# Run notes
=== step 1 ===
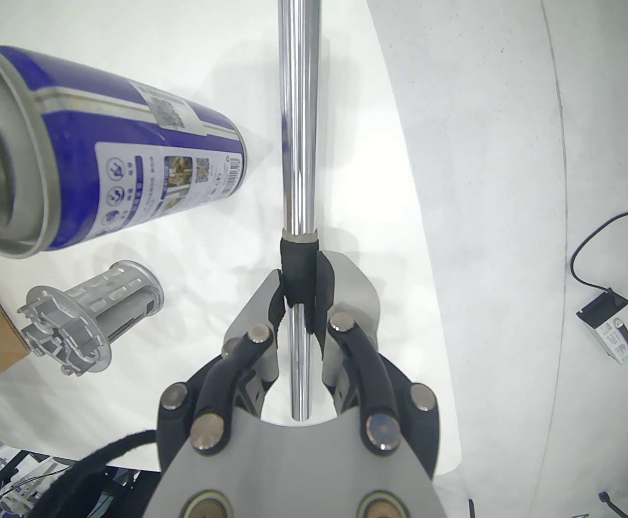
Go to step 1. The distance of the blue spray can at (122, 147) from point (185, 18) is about 93 mm.
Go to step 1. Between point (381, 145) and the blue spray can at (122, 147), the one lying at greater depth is point (381, 145).
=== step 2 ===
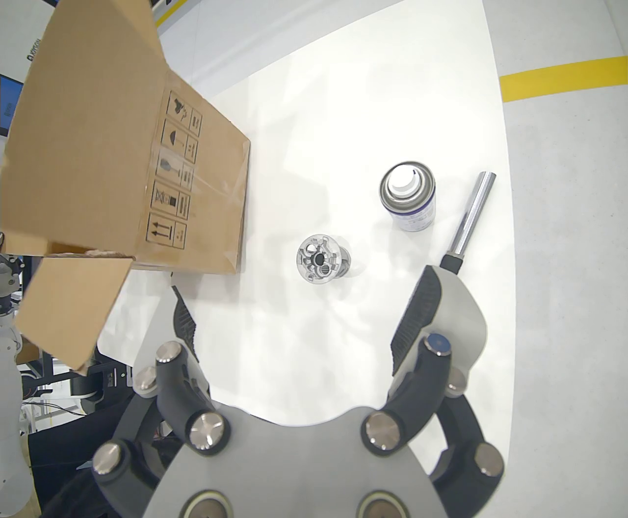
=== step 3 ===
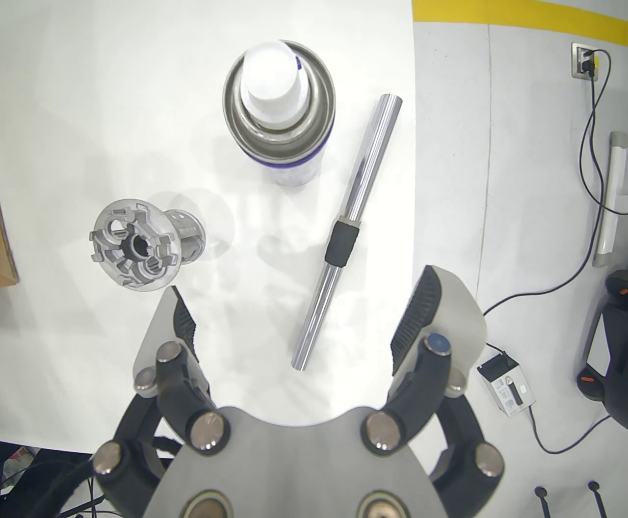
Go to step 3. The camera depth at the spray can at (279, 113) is 77 mm.
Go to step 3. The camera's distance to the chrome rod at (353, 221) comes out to 178 mm.
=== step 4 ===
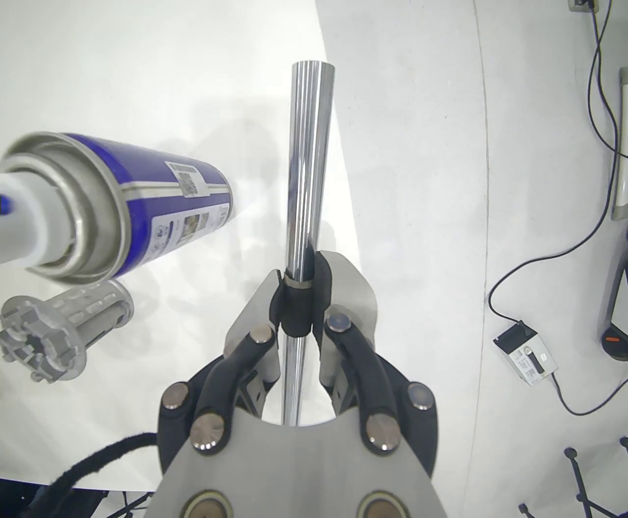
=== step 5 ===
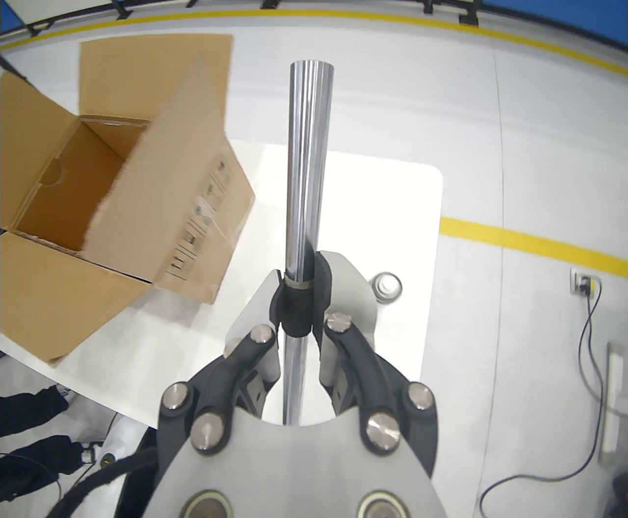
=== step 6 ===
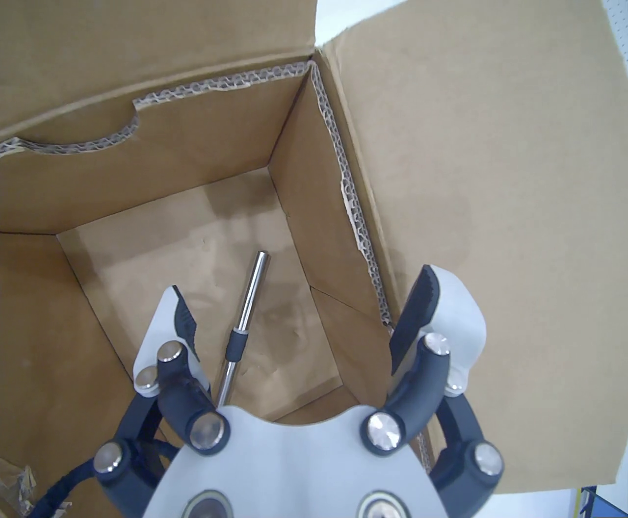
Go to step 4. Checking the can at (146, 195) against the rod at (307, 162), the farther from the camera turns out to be the rod.
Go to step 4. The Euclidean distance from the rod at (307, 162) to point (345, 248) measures 74 mm.
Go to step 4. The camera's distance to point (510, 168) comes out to 721 mm.
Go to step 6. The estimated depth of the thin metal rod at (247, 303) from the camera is 251 mm.
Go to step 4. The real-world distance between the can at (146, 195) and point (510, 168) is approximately 1012 mm.
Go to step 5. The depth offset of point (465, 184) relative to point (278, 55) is -395 mm.
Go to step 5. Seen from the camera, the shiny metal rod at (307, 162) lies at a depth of 95 mm.
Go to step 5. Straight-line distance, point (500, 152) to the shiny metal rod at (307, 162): 1613 mm.
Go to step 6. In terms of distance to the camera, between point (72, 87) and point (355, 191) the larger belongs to point (355, 191).
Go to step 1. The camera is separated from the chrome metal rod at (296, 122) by 84 mm.
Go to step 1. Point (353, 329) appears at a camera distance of 82 mm.
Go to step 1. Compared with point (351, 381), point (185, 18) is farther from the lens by 24 mm.
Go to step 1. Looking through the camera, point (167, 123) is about 67 mm away.
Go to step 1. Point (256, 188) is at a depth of 123 mm.
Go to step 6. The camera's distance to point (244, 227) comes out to 257 mm.
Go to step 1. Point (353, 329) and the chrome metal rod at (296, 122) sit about 77 mm from each other.
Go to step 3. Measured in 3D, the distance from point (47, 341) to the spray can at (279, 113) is 324 mm.
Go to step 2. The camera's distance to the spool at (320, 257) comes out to 276 mm.
